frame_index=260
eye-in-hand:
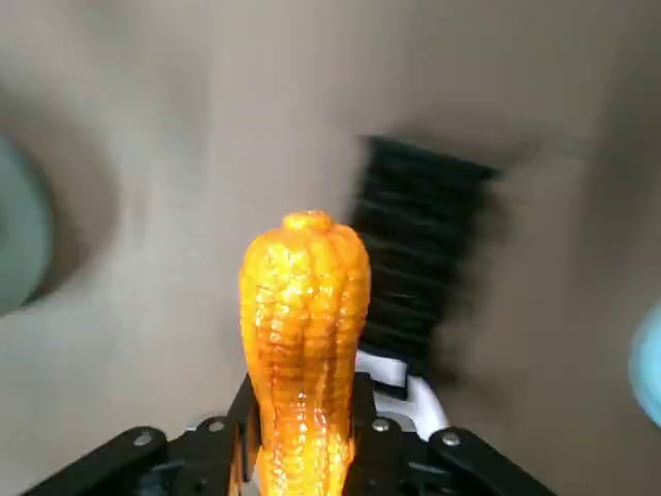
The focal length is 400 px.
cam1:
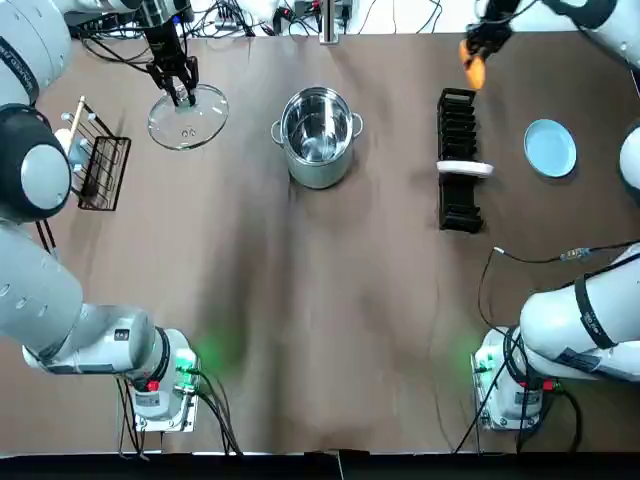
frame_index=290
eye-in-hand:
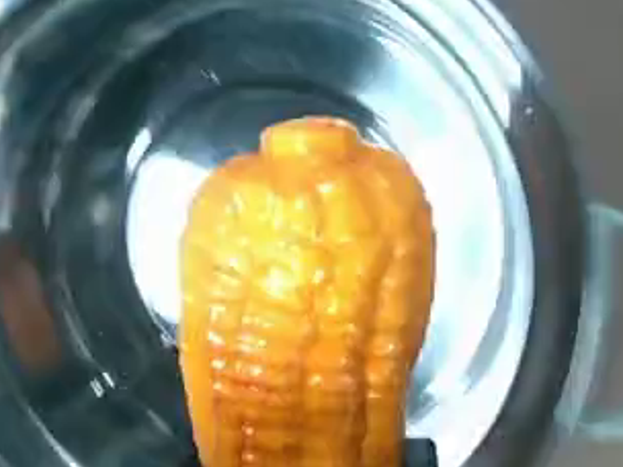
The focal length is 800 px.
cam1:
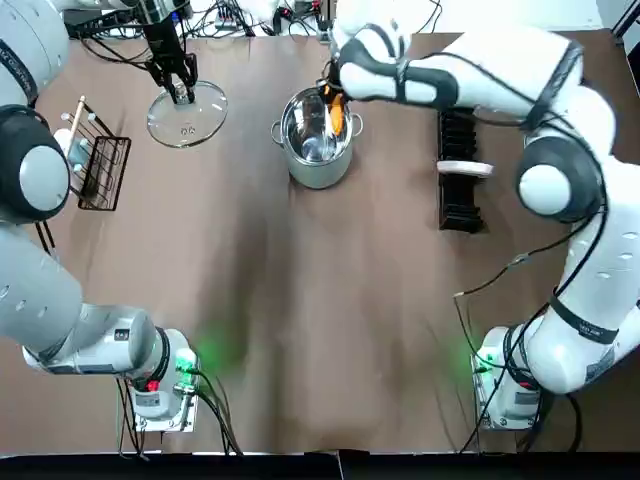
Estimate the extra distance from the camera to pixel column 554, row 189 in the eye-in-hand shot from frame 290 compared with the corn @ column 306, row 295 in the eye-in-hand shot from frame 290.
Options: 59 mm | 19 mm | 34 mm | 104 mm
104 mm
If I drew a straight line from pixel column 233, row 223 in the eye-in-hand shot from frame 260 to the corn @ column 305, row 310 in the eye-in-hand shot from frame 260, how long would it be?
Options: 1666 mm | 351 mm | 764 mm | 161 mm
351 mm
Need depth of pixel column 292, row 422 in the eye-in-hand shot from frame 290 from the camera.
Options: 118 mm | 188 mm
118 mm
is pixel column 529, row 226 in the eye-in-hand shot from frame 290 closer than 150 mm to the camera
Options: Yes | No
No
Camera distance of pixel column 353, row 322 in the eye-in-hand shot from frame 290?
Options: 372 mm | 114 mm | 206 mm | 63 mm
114 mm
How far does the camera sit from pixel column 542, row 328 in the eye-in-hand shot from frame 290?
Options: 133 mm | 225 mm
225 mm
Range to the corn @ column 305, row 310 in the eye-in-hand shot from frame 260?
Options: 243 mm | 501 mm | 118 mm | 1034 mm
118 mm
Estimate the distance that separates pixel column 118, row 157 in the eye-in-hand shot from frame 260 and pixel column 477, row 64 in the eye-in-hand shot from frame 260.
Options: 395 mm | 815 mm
395 mm
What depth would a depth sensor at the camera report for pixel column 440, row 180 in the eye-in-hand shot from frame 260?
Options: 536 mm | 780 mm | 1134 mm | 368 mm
368 mm
